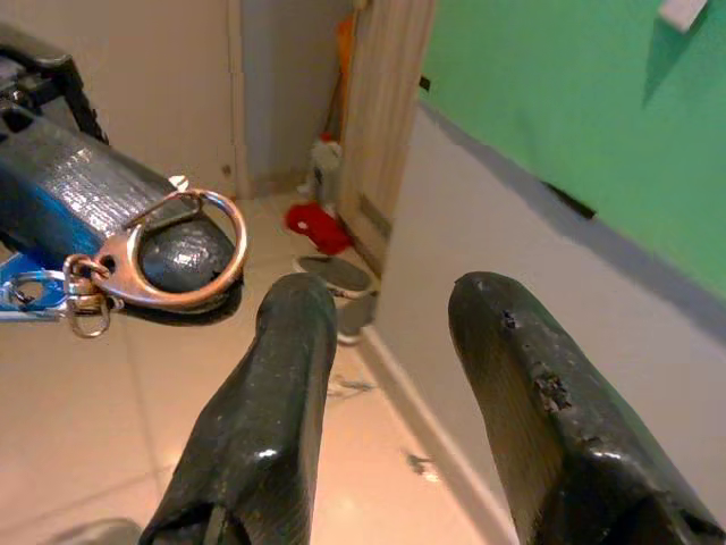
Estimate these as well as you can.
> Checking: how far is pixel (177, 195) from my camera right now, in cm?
9.5 centimeters.
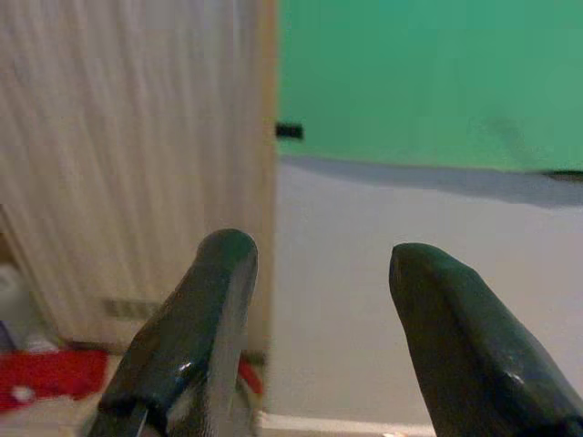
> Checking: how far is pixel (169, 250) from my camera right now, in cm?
75.7 centimeters.
